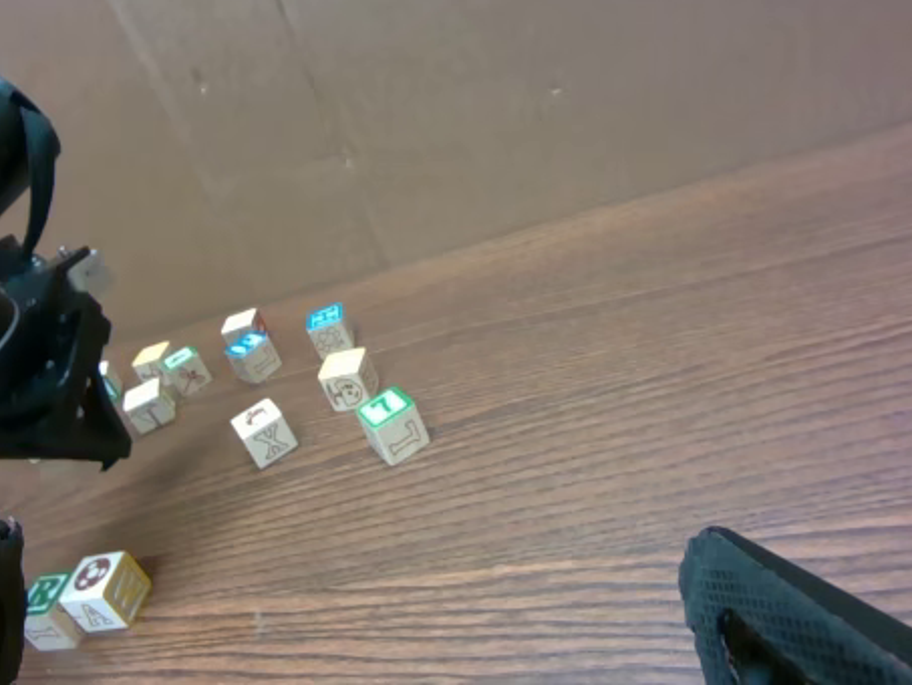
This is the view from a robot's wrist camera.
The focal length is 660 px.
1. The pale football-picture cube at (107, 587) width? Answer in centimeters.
4.2 centimeters
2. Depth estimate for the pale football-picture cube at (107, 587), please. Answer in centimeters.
35.0 centimeters
